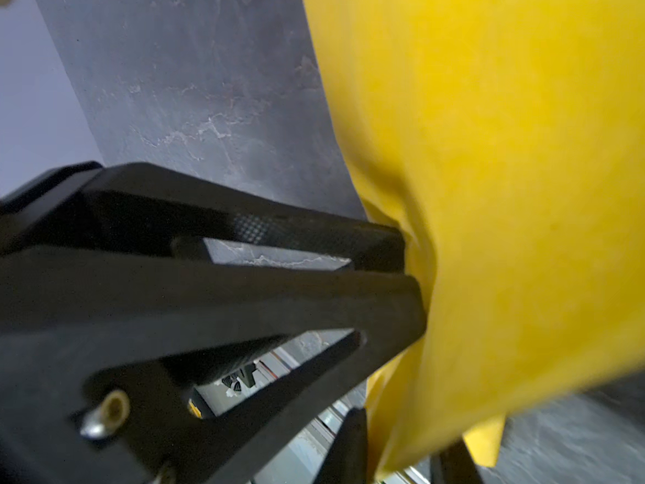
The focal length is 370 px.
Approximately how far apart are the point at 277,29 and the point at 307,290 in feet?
0.311

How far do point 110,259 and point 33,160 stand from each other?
61.1 centimetres

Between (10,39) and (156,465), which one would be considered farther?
(10,39)

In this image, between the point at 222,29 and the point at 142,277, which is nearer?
the point at 142,277

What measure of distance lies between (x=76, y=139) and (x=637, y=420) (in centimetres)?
67.0

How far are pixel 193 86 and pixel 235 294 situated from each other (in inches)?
6.60

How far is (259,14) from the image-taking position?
0.135 meters

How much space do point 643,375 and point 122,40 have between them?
0.332 m

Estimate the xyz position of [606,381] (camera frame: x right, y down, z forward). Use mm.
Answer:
(68, 32, 80)

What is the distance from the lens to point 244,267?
7.9 centimetres

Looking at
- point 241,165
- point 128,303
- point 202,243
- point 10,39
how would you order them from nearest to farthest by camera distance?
point 128,303
point 202,243
point 241,165
point 10,39

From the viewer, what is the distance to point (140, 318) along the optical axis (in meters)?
0.071

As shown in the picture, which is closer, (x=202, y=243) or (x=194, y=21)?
(x=202, y=243)

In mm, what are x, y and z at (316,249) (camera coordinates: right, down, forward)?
(-1, 2, 110)

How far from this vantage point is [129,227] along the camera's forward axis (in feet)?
0.372

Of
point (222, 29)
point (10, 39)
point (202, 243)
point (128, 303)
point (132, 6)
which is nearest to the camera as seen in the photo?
point (128, 303)

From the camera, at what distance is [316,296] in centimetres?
7.9

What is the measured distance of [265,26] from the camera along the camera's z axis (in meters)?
0.136

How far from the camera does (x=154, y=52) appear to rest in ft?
0.784

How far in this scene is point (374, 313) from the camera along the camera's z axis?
8.3 cm

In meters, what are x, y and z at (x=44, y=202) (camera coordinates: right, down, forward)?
(-0.062, -0.009, 0.100)

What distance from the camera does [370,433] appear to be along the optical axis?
0.308 ft
